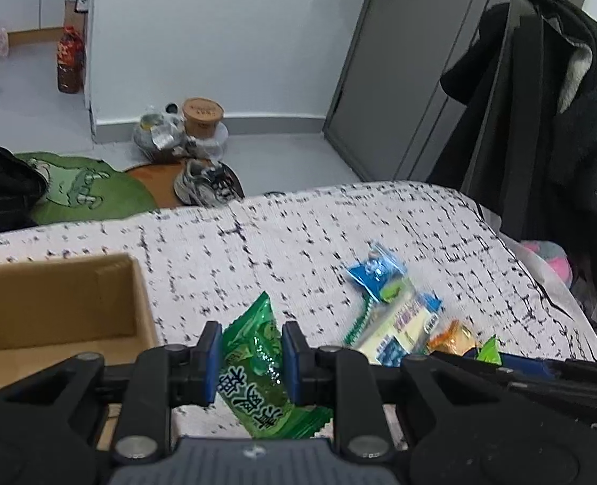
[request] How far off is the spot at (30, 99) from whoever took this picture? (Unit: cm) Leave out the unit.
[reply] 129.0
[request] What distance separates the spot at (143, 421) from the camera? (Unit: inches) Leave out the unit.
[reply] 2.5
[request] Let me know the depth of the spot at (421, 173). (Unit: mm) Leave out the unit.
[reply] 1235
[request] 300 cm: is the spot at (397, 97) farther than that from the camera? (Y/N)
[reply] N
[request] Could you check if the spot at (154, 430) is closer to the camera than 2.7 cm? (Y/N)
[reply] N
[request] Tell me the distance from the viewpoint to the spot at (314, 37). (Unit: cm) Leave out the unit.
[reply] 131.3
